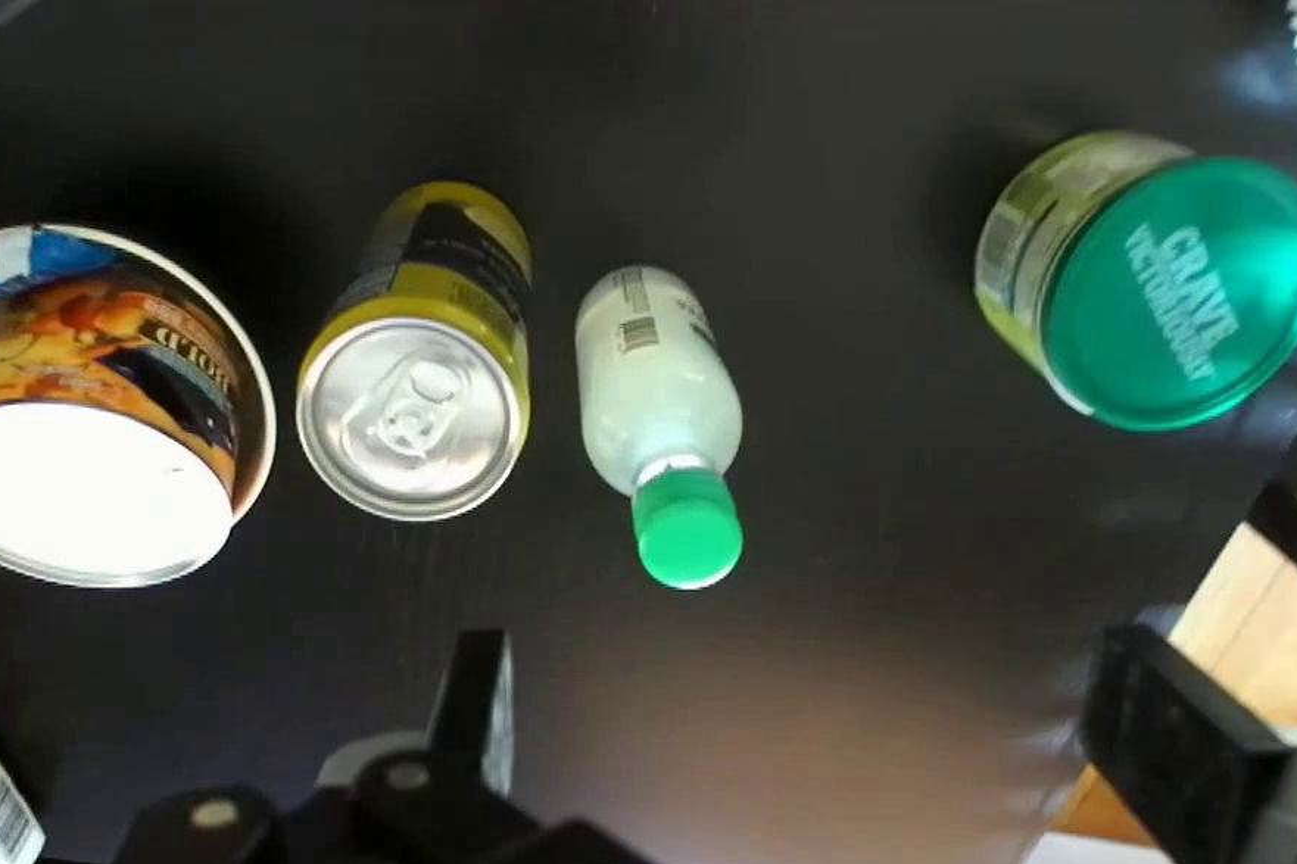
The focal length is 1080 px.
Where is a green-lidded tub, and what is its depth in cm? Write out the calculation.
Location: (1140, 281)
Opposite edges: (1115, 427), (1180, 145)
Span in the image = sqrt((1180 - 1115)^2 + (427 - 145)^2) = 289 px
True span: about 8.6 cm
Depth = focal length * true span / span in the image = 1080 * 8.6 / 289 = 32.1 cm
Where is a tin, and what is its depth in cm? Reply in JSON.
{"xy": [97, 398], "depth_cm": 30.4}
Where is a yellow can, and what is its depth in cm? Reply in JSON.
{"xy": [414, 392], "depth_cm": 26.5}
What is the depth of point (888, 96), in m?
0.368
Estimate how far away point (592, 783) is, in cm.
52.8
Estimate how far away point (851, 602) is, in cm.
47.7
